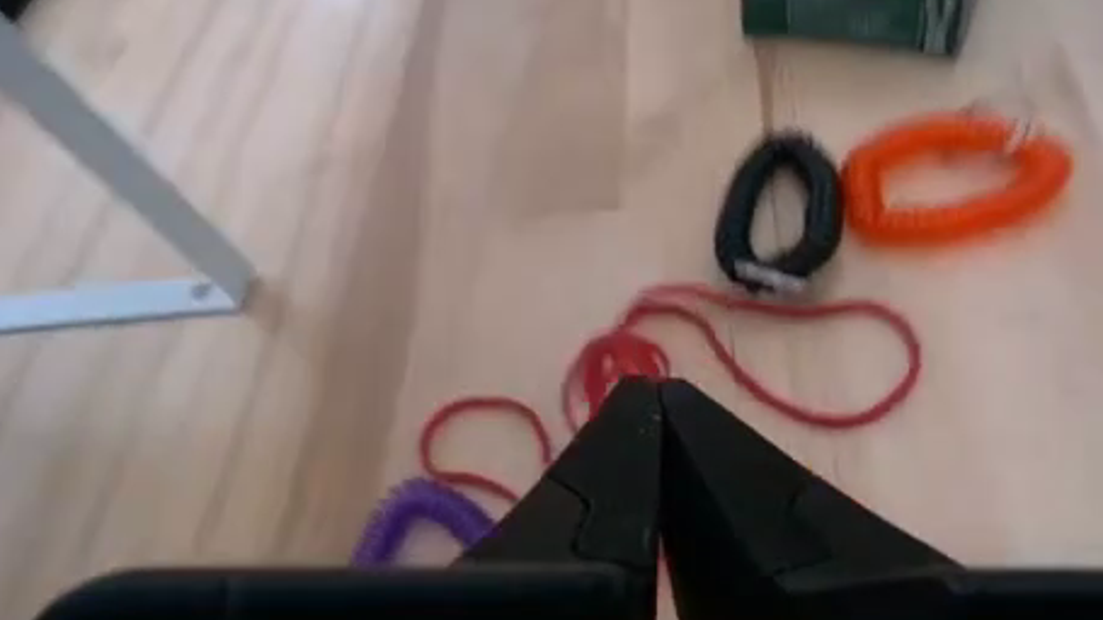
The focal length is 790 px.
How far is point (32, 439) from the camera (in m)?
0.254
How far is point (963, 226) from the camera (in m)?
0.212
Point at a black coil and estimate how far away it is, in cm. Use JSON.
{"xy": [791, 153], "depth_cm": 23.5}
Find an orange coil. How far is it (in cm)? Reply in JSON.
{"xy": [953, 131], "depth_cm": 22.5}
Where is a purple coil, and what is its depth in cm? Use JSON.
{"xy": [420, 502], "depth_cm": 20.1}
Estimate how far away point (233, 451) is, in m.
0.232
